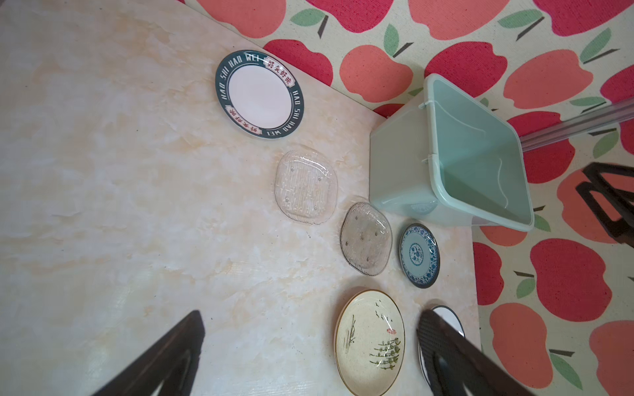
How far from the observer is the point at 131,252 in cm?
31.4

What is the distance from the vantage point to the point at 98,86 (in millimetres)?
336

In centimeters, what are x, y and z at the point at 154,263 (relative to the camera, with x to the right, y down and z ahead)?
(-23.1, 9.5, 32.4)

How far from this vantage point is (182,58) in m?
0.405

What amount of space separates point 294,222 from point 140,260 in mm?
247

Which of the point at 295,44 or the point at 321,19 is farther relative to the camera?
the point at 295,44

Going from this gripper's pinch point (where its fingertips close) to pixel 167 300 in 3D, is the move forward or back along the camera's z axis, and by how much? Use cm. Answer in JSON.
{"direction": "forward", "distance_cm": 22.8}

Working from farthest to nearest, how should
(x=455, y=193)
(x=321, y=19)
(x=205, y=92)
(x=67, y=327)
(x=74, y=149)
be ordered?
(x=455, y=193) → (x=321, y=19) → (x=205, y=92) → (x=74, y=149) → (x=67, y=327)

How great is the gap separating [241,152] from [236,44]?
0.740 ft

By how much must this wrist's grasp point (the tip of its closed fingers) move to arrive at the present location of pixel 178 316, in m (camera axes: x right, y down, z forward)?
(-0.195, 0.117, 0.230)

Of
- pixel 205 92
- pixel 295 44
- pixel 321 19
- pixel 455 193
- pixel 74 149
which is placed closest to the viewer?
pixel 74 149

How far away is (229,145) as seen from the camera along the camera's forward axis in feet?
1.353

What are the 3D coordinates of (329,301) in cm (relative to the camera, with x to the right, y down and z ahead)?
(3.5, 20.2, 44.2)

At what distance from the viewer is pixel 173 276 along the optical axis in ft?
1.089

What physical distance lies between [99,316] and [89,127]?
0.809 feet

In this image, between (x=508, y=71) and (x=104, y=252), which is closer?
(x=104, y=252)

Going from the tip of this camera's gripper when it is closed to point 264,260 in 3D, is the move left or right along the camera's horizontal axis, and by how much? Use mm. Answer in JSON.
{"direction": "left", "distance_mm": 86}

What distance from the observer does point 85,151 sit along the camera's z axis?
0.314 metres

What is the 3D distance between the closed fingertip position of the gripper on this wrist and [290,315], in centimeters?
34.5

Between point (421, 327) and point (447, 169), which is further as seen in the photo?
point (447, 169)

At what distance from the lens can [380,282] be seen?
512 mm

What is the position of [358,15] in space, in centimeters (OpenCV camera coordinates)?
(8.9, -32.3, 42.7)

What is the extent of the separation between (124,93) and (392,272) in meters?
0.619

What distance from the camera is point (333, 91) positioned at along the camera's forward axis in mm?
566

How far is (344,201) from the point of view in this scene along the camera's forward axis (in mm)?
512

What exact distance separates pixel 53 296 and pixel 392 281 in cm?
57.6

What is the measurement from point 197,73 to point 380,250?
518mm
